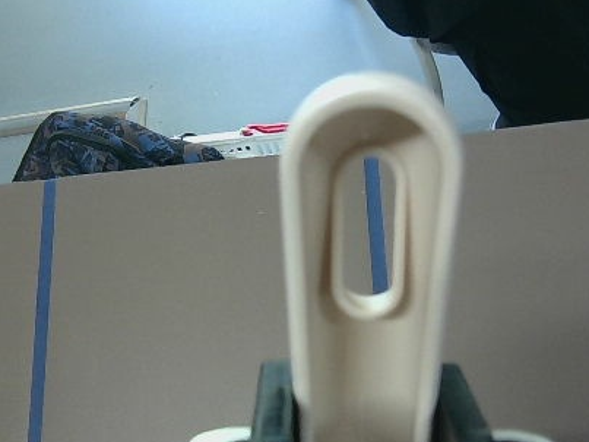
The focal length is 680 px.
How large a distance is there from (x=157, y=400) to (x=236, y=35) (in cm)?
117.9

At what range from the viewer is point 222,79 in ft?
4.79

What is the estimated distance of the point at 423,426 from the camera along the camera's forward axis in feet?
0.45

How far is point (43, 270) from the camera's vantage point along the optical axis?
0.47 metres

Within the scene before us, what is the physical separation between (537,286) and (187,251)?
0.23m

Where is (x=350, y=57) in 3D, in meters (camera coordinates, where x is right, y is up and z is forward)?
(0.115, 0.337, 1.416)

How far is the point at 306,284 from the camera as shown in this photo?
0.437 ft

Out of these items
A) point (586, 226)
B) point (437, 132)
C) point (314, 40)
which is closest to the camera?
point (437, 132)

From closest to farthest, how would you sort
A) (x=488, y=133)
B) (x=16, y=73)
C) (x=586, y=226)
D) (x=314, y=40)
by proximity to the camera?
(x=586, y=226), (x=488, y=133), (x=314, y=40), (x=16, y=73)

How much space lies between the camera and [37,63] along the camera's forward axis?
62.35 inches

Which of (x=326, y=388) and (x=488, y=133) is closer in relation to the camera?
(x=326, y=388)

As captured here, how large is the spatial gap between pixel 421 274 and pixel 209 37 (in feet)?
4.75

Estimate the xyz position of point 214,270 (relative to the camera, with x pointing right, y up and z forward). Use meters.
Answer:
(-0.053, -0.033, 0.450)

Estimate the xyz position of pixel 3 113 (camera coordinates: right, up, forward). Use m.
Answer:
(-0.657, 0.242, 1.554)

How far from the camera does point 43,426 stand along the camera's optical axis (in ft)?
1.45

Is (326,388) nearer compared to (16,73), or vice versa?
(326,388)

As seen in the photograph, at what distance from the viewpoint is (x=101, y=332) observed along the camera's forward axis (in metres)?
0.46

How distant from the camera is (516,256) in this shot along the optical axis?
0.41 metres

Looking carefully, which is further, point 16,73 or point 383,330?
point 16,73

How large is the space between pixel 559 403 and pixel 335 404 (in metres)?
0.28

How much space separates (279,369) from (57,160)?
95.5 cm

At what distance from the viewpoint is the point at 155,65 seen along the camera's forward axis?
1.51 meters

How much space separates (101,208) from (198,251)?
80 millimetres
